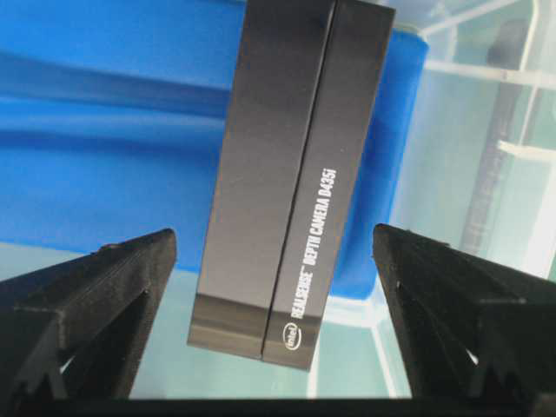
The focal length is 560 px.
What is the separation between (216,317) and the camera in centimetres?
22.6

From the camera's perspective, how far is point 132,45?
29.1 centimetres

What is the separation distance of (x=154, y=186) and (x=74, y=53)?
0.263 ft

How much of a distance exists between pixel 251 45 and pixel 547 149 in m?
0.104

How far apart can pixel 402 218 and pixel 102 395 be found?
7.92 inches

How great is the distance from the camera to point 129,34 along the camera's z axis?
290 millimetres

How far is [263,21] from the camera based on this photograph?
7.82 inches

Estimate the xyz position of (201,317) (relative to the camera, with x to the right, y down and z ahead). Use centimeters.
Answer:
(-2.9, 4.1, 22.7)

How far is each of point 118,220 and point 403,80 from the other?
0.171 m

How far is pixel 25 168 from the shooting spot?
31.0 cm

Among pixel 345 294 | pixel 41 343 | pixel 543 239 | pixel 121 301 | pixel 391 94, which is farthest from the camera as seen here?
pixel 345 294

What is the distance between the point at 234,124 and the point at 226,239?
44 millimetres

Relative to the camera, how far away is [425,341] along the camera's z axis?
0.413 ft

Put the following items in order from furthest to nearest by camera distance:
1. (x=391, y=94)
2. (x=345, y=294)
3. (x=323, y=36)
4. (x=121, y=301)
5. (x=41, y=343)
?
(x=345, y=294)
(x=391, y=94)
(x=323, y=36)
(x=121, y=301)
(x=41, y=343)

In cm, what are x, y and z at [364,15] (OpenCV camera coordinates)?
(3.1, -6.9, 19.5)

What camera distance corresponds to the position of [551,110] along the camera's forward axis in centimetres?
15.8

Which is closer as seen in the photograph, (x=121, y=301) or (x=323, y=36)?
(x=121, y=301)

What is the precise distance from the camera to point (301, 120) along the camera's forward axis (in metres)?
0.205

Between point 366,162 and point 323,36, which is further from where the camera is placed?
point 366,162

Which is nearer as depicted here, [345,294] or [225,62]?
[225,62]

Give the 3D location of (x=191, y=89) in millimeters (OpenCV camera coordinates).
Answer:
(-43, -66, 295)

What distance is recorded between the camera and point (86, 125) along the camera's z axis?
0.304 metres

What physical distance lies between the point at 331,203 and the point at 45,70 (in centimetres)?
18.1
